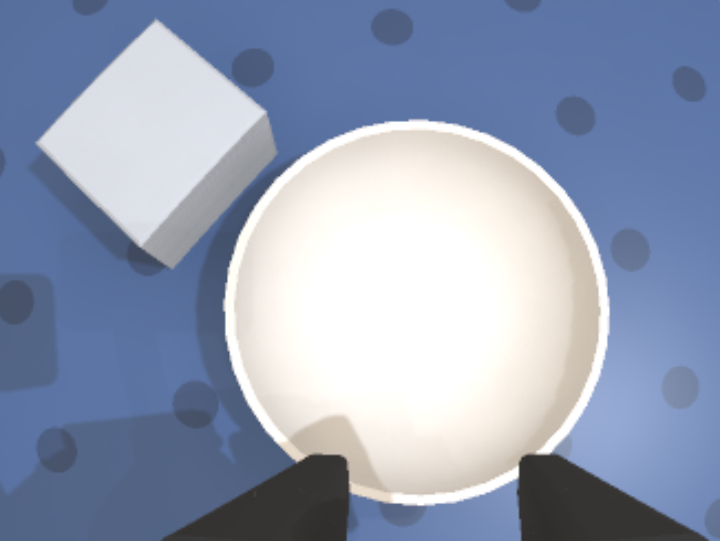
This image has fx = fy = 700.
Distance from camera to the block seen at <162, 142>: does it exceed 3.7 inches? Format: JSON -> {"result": true}
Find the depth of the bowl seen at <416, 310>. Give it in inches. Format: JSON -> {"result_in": 9.2}
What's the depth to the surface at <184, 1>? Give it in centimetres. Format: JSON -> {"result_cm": 25.6}
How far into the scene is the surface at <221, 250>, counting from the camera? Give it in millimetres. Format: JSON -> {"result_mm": 241}
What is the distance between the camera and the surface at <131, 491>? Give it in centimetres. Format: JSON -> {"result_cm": 22.6}
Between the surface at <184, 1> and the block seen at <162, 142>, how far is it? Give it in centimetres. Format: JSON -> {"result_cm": 8.7}
